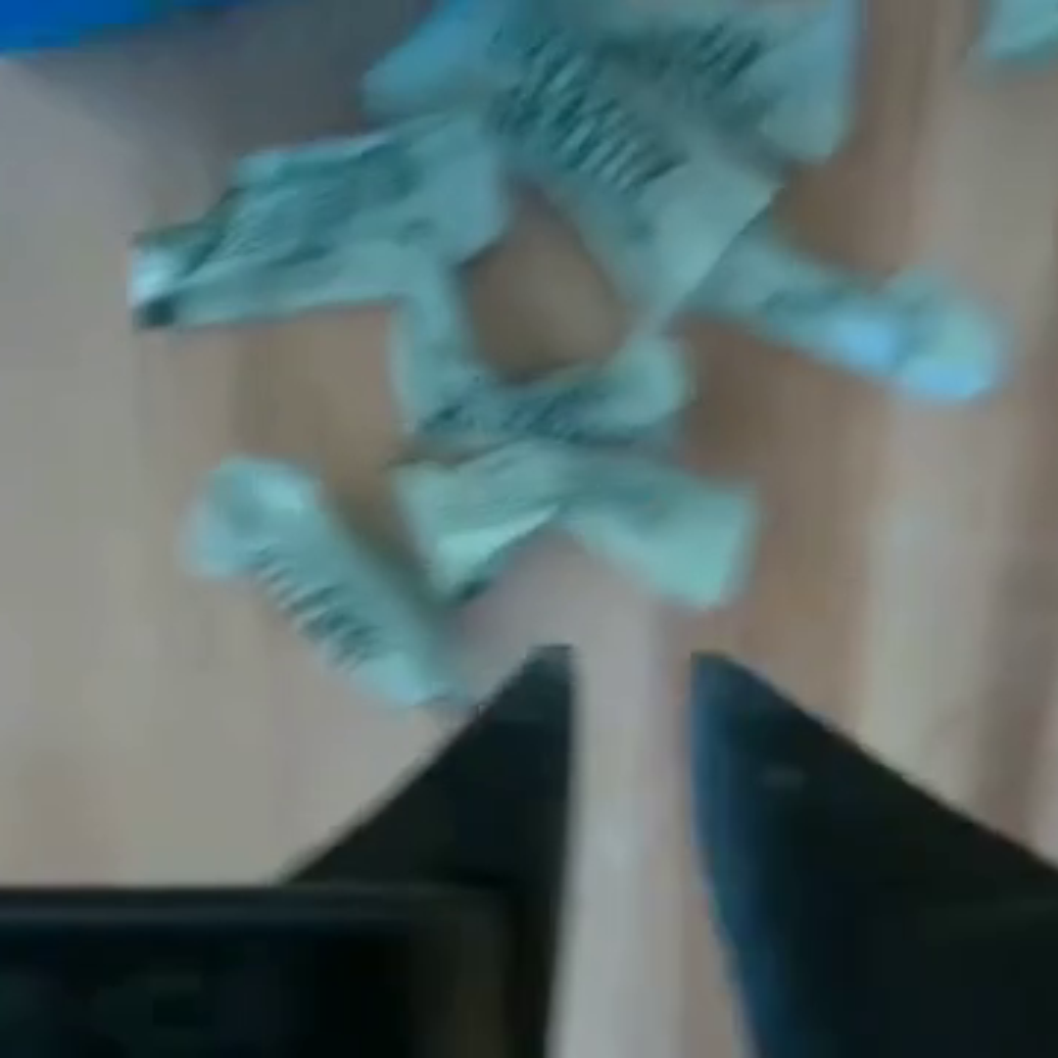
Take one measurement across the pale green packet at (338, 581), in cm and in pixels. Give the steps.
True size ≈ 5.3 cm
Endpoints: (204, 491), (455, 660)
Apparent size = sqrt((455 - 204)^2 + (660 - 491)^2) = 303 px
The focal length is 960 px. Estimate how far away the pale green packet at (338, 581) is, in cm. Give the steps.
Depth = focal length * true size / apparent size = 960 * 5.3 / 303 = 16.8 cm
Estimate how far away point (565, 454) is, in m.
0.15
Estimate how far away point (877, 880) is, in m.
0.06
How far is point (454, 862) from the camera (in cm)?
6.2
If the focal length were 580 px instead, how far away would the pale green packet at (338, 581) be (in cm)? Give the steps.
Depth = focal length * true size / apparent size = 580 * 5.3 / 303 = 10.1 cm
